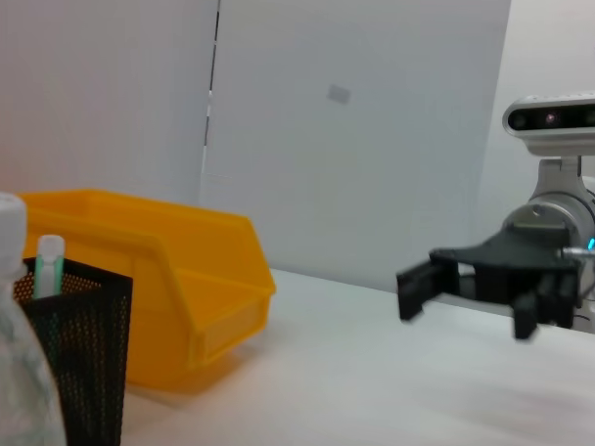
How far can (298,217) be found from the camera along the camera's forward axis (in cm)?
85.5

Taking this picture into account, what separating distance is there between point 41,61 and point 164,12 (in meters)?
0.21

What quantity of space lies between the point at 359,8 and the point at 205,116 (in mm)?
262

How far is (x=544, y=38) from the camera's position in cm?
206.5

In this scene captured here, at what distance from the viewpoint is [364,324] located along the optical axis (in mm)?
662

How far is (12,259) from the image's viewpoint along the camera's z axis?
0.479ft

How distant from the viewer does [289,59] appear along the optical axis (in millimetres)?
833

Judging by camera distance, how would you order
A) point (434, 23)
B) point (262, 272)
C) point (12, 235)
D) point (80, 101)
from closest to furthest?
point (12, 235)
point (262, 272)
point (80, 101)
point (434, 23)

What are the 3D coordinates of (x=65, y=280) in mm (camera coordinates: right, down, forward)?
(-141, 35, 363)

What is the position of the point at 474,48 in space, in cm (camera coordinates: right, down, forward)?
(22.6, -22.4, 77.3)

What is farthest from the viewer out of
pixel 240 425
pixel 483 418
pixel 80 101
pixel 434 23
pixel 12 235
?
pixel 434 23

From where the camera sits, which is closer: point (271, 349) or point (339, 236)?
point (271, 349)

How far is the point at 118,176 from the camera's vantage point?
70.1cm

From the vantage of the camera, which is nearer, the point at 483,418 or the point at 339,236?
the point at 483,418

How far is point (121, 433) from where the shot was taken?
379mm

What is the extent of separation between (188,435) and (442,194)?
522 millimetres

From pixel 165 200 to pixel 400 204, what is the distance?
0.32m

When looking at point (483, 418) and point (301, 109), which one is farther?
point (301, 109)

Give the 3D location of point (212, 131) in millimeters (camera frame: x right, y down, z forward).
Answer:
(-125, -135, 876)

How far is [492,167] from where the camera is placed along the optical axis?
2251 millimetres

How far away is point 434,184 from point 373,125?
0.11m

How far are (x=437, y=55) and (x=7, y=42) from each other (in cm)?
51.2

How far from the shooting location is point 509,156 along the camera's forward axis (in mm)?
2226
